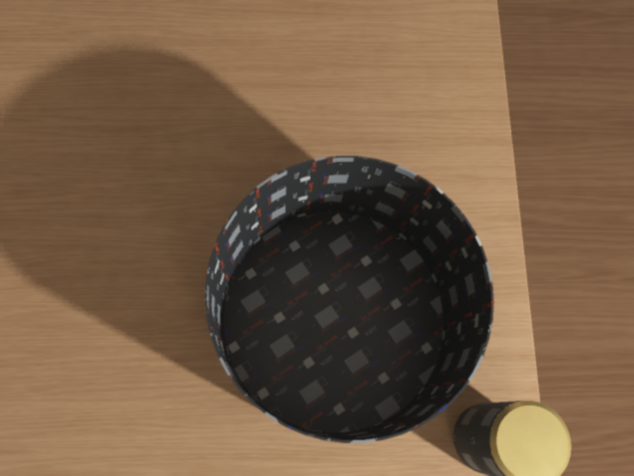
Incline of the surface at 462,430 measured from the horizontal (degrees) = 90
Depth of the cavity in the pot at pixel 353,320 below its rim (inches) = 6
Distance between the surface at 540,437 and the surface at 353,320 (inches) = 8
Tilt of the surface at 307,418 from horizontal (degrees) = 0
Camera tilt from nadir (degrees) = 15
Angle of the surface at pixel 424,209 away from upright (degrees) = 0
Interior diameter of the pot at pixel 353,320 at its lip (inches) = 9
